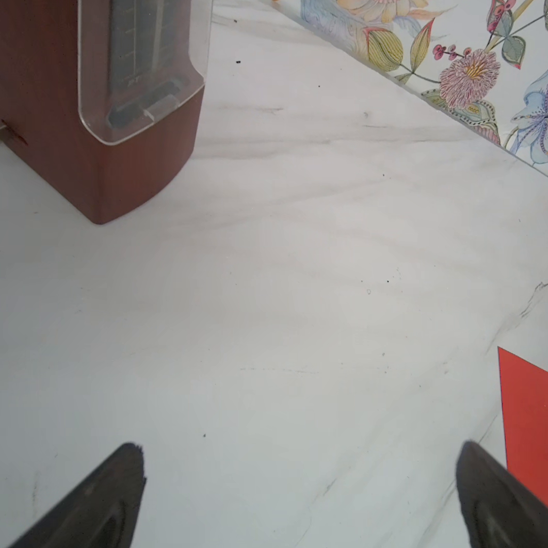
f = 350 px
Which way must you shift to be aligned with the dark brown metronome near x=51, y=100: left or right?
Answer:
Left.
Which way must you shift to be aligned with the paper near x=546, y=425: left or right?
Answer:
Right.
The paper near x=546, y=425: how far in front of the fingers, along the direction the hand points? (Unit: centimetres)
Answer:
Roughly 21.0 cm.
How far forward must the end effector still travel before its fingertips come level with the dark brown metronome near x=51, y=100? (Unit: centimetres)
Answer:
Roughly 11.5 cm.
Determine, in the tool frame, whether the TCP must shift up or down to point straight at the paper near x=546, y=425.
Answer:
Down.
